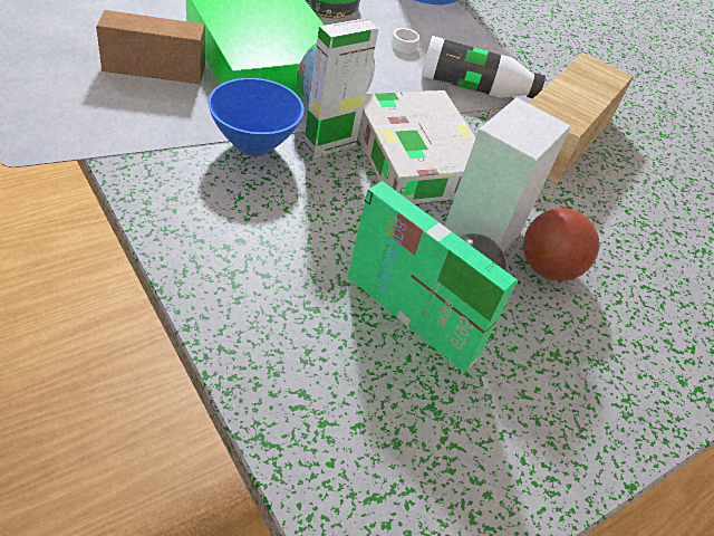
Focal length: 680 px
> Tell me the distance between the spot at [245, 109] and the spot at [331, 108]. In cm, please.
9.6
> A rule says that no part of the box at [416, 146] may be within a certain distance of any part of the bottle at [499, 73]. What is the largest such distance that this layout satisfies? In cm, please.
6.3
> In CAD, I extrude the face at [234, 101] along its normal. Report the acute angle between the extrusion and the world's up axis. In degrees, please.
62
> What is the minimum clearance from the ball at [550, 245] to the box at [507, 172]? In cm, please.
0.9
